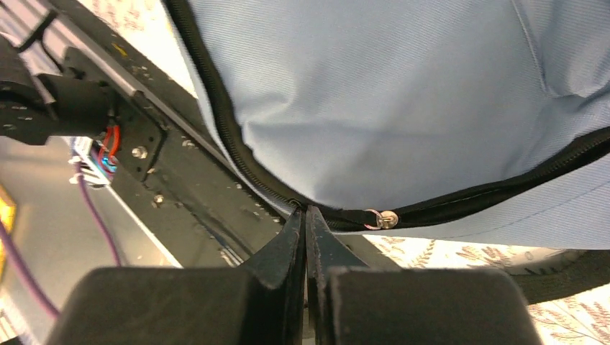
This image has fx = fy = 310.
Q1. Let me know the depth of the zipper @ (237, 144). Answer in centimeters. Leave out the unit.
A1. 25.0

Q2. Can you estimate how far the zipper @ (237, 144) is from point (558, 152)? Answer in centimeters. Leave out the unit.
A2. 21.6

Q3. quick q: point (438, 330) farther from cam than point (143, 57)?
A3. no

